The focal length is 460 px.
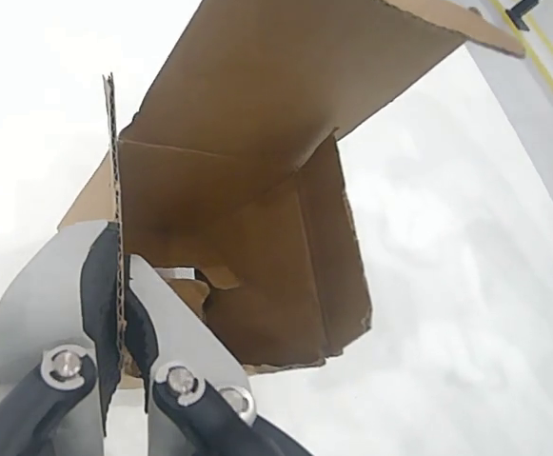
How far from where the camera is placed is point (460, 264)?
0.437 metres

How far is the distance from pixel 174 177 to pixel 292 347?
78mm

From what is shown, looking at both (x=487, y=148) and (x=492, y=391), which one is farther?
(x=487, y=148)

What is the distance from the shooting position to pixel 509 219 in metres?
0.521

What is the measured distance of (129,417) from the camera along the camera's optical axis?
206 millimetres

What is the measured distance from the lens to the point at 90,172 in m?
0.244

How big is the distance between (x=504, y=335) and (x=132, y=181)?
1.210 ft

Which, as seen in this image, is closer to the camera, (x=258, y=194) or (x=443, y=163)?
(x=258, y=194)

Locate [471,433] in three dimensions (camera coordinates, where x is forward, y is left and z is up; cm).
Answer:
(36.2, -13.6, -14.6)

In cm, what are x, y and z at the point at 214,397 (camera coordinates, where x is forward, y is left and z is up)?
(8.4, 1.1, -3.2)

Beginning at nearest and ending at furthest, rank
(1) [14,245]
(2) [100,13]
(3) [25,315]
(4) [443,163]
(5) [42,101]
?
1. (3) [25,315]
2. (1) [14,245]
3. (5) [42,101]
4. (2) [100,13]
5. (4) [443,163]

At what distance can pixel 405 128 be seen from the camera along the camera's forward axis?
47.1 cm

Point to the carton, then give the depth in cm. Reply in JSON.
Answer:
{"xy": [265, 172], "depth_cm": 17.8}

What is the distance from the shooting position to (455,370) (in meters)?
0.377

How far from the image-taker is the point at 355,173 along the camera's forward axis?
398 mm

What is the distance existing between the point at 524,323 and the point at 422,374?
15.8 centimetres

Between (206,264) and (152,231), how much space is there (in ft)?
0.098

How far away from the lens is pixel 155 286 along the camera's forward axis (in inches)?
4.26
